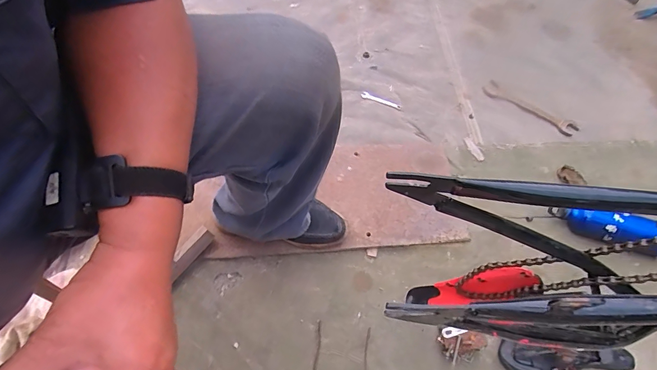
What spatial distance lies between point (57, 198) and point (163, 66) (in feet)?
0.42

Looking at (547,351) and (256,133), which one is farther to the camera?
(547,351)

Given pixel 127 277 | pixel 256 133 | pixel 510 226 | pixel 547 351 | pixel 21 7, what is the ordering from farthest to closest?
pixel 547 351, pixel 510 226, pixel 256 133, pixel 127 277, pixel 21 7

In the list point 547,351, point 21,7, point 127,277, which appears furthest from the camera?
point 547,351

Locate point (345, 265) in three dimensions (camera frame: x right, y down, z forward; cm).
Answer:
(3.5, 16.1, 72.9)

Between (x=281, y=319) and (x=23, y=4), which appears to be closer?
(x=23, y=4)

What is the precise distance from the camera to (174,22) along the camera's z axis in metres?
0.28

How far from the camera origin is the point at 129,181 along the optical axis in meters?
0.25

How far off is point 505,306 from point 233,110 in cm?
26.9

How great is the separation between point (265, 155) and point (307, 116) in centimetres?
6.6

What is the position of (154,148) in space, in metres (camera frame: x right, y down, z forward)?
(-0.127, -0.026, 0.263)

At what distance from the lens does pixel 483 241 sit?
0.75m

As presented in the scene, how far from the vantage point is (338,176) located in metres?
0.81

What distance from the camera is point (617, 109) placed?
921 mm

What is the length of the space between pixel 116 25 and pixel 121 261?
160mm

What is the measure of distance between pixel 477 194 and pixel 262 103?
8.23 inches

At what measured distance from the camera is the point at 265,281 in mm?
707

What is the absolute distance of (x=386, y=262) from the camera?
2.374ft

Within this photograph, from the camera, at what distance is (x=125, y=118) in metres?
0.26

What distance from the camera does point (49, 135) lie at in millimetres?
235

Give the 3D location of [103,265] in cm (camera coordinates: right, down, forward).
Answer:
(-14.8, 5.2, 23.6)

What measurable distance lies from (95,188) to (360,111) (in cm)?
73.9

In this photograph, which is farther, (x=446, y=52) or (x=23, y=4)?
(x=446, y=52)
